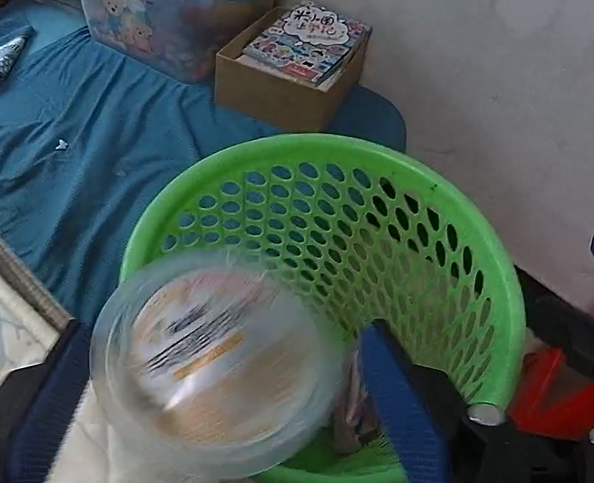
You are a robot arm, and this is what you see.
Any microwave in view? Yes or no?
no
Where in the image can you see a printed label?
(217,371)
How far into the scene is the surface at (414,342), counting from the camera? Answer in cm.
41
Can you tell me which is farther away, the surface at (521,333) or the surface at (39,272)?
surface at (39,272)
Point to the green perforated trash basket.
(439,224)
